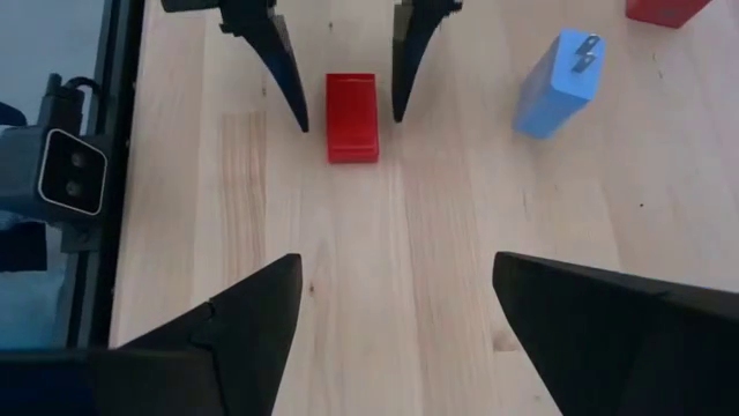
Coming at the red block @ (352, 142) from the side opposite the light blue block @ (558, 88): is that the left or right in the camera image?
left
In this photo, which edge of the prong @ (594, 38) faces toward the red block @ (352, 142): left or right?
left
